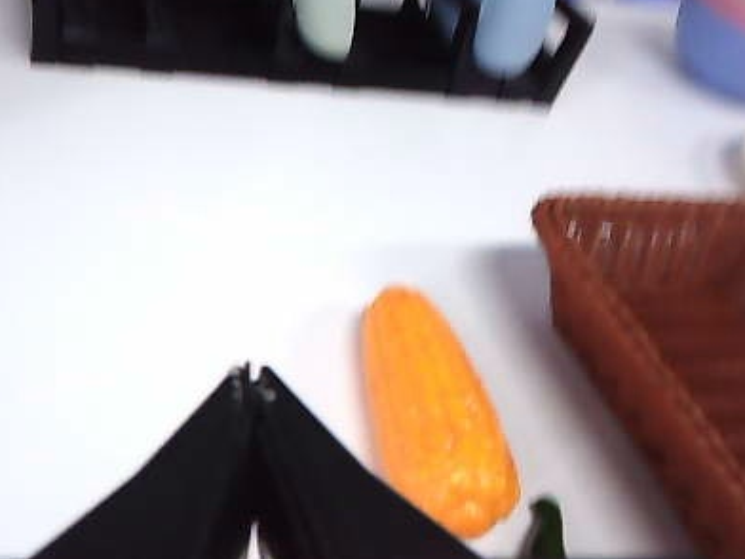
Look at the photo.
Q1. Could a parallel gripper set to 10 cm close around the corn? Yes or no?
A1. Yes

Q2. Distance of the corn from the lens?
A2. About 35.2 cm from the camera.

Q3. How far is the basket at pixel (x=694, y=337) to the corn at pixel (x=438, y=409)?
A3. About 21.3 cm apart.

Q4. I'd like the distance from the camera to the basket.
A4. Roughly 48.1 cm from the viewpoint.

